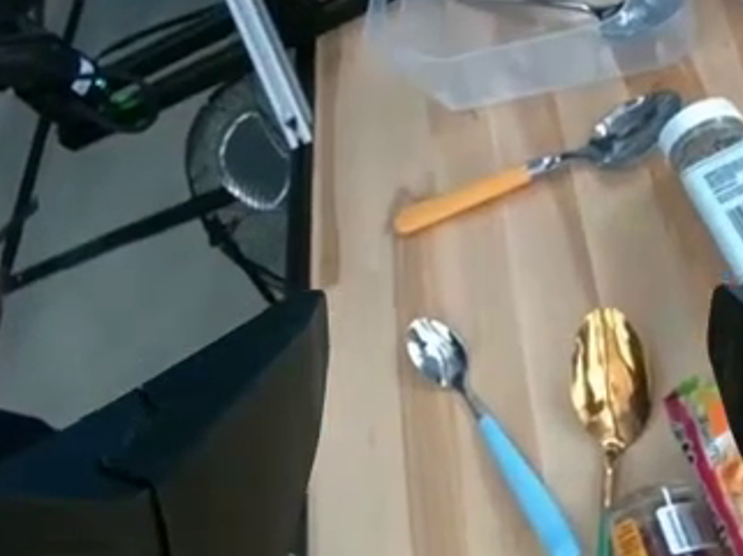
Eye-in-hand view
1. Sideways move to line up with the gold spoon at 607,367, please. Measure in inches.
2.2 to the right
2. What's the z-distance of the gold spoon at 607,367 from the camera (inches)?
13.9
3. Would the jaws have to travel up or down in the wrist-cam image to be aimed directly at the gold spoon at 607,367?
down
